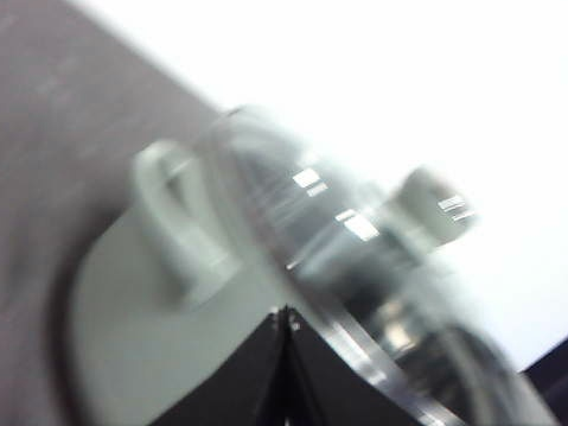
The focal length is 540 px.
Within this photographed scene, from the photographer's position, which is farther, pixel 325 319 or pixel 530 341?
pixel 530 341

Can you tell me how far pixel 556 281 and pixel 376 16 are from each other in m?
0.92

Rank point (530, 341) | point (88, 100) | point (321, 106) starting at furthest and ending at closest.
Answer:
1. point (530, 341)
2. point (321, 106)
3. point (88, 100)

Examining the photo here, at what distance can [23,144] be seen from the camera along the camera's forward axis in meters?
0.39

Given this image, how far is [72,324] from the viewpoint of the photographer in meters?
0.27

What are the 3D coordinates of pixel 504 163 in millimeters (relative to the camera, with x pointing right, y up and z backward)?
(439, 99, -1076)

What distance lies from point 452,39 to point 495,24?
74 millimetres

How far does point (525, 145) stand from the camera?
1059mm

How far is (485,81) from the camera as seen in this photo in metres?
0.94

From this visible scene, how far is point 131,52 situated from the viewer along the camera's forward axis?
69.5 cm

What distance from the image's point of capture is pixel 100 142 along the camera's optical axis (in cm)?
47.6

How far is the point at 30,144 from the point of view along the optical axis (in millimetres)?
398

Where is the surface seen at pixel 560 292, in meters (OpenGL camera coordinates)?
(0.718, -0.207, -1.405)

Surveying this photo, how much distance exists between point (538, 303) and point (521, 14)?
2.701 feet

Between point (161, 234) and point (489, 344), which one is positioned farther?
point (489, 344)

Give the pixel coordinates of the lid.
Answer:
(358, 288)

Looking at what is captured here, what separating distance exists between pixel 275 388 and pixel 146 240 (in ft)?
0.53

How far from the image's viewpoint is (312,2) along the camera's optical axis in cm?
77.9
